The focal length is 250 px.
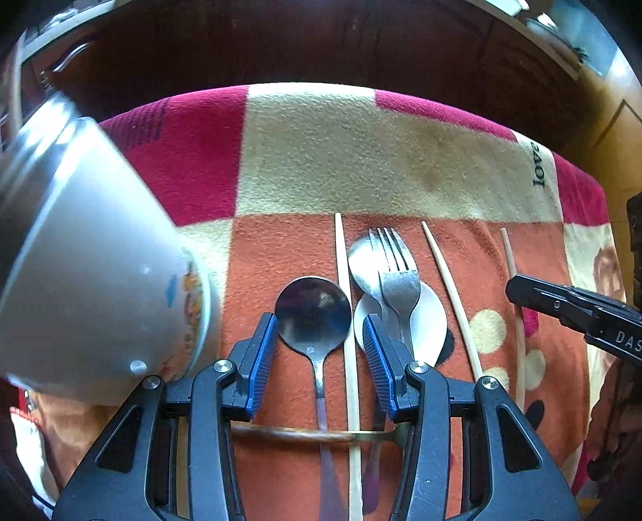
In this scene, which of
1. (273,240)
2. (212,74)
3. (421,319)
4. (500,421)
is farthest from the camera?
(212,74)

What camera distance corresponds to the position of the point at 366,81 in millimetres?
658

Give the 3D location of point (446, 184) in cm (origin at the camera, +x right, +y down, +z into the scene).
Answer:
(10.2, -6.2, 17.0)

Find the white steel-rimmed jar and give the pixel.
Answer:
[88,273]

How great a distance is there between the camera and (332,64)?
605 millimetres

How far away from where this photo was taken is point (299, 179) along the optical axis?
0.159 metres

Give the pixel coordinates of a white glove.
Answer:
[28,449]

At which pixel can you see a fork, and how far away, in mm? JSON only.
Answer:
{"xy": [395, 273], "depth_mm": 136}

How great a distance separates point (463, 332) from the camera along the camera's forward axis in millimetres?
134

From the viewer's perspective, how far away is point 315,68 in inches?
24.38

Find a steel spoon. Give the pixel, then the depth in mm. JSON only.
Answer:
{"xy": [313, 317], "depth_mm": 129}

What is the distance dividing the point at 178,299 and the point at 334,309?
79 mm

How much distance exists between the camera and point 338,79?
0.658 metres

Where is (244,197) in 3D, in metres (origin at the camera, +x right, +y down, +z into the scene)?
(-0.049, -0.043, 0.156)

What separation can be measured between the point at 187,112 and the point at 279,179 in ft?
0.304

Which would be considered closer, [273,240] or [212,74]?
[273,240]

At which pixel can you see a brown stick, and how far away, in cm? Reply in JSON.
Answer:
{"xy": [305, 435], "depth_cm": 10.1}

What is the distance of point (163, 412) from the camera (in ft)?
0.200

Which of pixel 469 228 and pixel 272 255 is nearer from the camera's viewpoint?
pixel 272 255

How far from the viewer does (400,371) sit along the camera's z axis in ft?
0.257

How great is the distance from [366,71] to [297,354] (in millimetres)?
853

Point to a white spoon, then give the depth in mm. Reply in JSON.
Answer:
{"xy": [425, 325], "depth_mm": 129}

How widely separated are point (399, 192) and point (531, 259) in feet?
0.483
